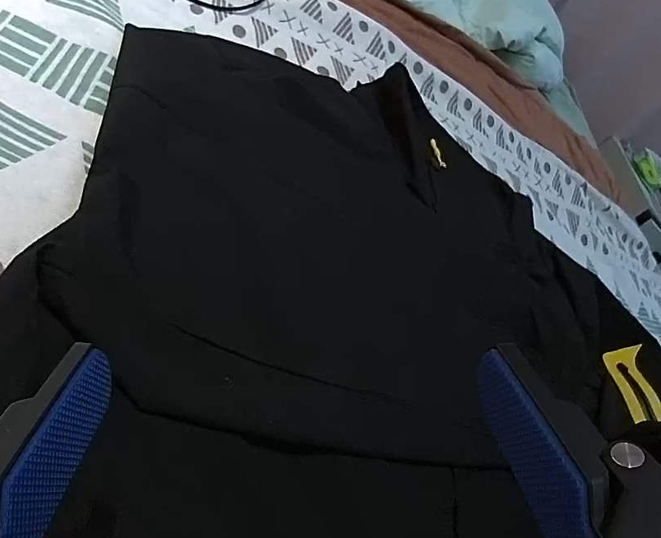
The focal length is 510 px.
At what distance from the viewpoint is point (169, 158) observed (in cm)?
26.5

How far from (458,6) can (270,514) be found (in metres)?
0.910

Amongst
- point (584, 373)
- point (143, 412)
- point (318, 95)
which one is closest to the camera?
point (143, 412)

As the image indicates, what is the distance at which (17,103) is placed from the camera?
238 mm

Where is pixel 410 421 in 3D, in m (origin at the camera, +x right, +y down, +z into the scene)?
(0.046, 0.087, 0.280)

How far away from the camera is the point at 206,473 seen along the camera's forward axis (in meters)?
0.196

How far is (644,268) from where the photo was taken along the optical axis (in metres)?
0.795

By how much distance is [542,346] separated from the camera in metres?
0.416

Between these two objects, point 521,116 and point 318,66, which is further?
point 521,116

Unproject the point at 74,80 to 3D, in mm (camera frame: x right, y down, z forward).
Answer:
(-159, -115, 272)

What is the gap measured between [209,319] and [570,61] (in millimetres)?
1518

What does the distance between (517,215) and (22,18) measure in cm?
47.6

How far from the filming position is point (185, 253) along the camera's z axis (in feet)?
0.790

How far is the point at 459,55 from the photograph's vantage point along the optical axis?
75.7 cm

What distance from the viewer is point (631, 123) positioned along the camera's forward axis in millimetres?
1479

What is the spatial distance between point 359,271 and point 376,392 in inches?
3.16

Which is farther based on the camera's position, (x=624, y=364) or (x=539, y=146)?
(x=539, y=146)

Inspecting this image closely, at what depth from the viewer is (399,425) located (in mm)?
273

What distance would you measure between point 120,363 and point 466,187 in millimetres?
385

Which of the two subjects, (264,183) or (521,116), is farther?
(521,116)

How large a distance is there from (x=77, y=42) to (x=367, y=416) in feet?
0.973

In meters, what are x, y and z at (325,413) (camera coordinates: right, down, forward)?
(-0.002, 0.072, 0.248)

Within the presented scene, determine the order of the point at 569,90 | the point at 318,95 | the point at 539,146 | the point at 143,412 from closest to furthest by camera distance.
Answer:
the point at 143,412
the point at 318,95
the point at 539,146
the point at 569,90
